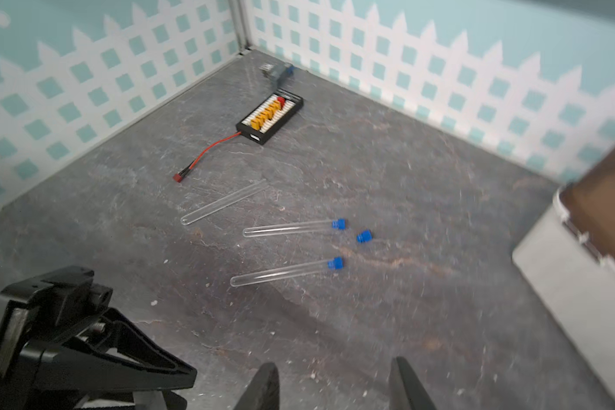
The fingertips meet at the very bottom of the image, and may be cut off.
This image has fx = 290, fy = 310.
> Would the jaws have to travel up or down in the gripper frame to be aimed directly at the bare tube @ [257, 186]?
down
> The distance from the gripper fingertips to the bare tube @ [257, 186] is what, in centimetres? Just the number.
44.9
